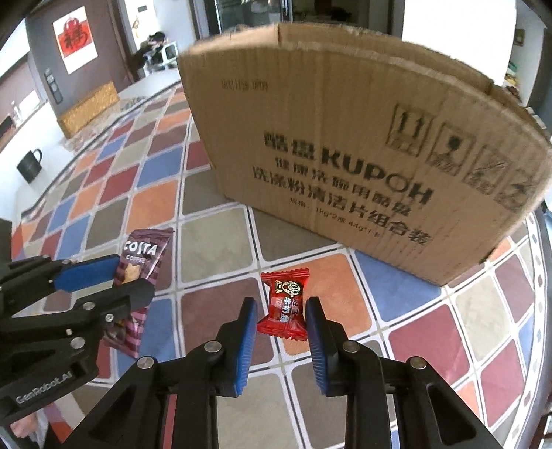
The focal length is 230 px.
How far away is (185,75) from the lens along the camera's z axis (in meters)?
0.118

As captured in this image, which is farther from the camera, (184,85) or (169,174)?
(169,174)

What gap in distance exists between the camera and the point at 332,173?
0.422 feet

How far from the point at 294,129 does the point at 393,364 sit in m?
0.121

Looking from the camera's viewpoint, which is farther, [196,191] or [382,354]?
[196,191]

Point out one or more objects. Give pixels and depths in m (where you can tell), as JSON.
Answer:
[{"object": "dark mug", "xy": [30, 165]}, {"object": "red candy", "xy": [286, 306], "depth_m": 0.108}, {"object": "cardboard box", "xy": [352, 136], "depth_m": 0.102}]

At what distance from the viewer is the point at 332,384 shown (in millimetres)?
60

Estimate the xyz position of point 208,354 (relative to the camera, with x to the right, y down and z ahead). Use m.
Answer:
(-0.024, 0.045, 0.068)

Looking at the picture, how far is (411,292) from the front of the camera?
0.508 ft

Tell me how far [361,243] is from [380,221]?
35mm

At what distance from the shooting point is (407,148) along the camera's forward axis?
0.291 feet

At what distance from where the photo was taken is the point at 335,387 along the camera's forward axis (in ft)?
0.197

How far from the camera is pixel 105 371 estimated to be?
0.420 feet

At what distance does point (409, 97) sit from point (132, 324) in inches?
7.29

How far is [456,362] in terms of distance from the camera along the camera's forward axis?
113 millimetres

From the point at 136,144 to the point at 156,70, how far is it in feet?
6.580

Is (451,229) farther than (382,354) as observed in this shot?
No

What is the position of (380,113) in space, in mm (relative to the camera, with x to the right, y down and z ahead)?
(45, -50, 84)
